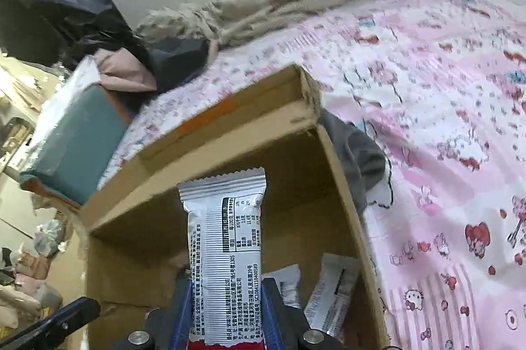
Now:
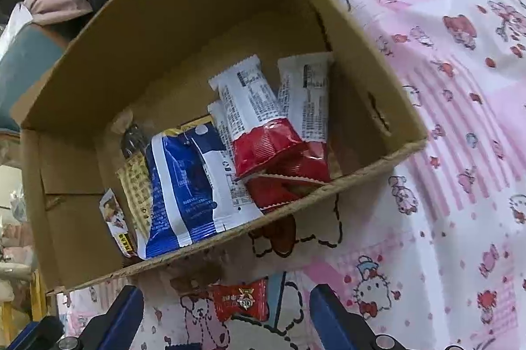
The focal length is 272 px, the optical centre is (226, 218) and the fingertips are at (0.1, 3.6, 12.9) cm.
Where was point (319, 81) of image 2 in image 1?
[347, 290]
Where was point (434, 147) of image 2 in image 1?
[419, 346]
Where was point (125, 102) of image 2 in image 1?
[185, 241]
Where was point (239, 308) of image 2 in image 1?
out of view
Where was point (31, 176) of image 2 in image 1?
[93, 282]
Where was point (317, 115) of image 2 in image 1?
[335, 320]
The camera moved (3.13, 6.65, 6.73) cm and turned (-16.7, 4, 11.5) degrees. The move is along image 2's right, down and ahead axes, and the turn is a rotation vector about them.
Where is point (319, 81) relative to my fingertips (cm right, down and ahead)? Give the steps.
Same point in image 1: (347, 290)
Lens distortion: too large to triangulate
Depth ≈ 15.7 cm
Right of the camera ≈ 6.2 cm
Down from the camera ≈ -9.1 cm
From the fingertips = (right, down, depth) - fingertips = (6.2, -9.1, 15.7) - (0.1, 3.6, 12.9) = (6.1, -12.7, 2.8) cm
Would the fingertips close on that exact spot? no
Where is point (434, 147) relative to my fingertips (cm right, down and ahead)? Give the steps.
Same point in image 1: (419, 346)
Lens distortion: too large to triangulate
Depth ≈ 12.9 cm
Right of the camera ≈ 13.0 cm
Down from the camera ≈ -4.4 cm
From the fingertips = (right, down, depth) - fingertips = (13.0, -4.4, 12.9) - (0.1, 3.6, 12.9) = (12.9, -8.0, 0.0) cm
Would the fingertips close on that exact spot? no
